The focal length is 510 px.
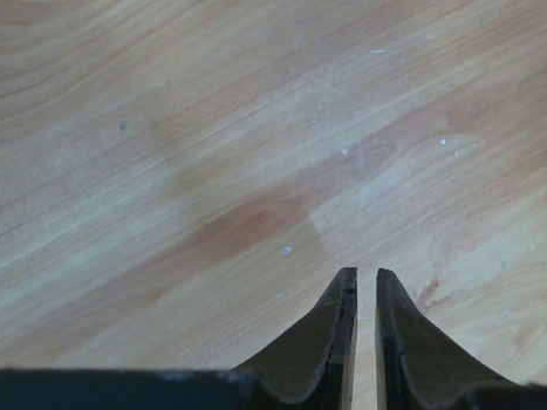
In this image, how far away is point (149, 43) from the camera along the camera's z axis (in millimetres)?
159

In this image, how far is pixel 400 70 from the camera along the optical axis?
6.74 inches

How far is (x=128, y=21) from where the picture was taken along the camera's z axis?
0.514 feet

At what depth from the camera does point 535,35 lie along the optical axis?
17.6cm

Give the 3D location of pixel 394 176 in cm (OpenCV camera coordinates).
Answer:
(4.4, -1.0, 17.9)

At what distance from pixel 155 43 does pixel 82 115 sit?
0.097 ft

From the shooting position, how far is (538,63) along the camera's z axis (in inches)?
7.01

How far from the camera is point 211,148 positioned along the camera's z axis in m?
0.168

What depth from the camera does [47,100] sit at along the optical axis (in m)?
0.159

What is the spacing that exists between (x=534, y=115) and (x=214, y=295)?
13.7 cm

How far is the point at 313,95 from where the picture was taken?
0.169 metres

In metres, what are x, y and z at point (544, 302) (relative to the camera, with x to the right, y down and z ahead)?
(0.117, 0.043, 0.202)

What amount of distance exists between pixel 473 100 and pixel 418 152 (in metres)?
0.029

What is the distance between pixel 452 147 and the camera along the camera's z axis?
0.180 metres

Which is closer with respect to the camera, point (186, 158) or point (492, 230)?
point (186, 158)

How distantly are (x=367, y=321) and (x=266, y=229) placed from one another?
54mm

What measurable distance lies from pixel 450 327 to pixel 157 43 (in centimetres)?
14.8

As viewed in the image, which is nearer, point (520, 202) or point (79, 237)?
point (79, 237)

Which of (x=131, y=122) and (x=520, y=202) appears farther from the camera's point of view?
(x=520, y=202)

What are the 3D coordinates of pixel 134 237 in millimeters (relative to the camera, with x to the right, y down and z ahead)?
(-43, 10, 170)

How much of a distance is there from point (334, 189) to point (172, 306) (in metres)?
0.067
